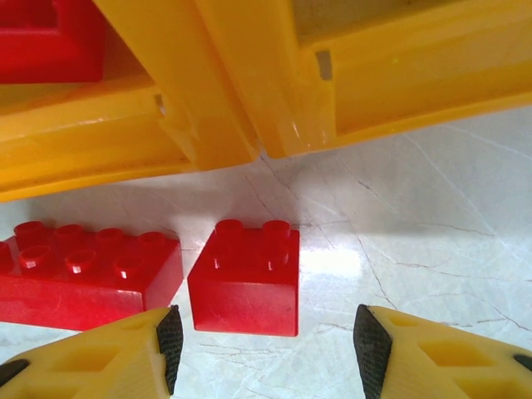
Between the red plastic brick seen at (244, 274) and the red lego seen at (52, 39), the end effector is closest to the red plastic brick.
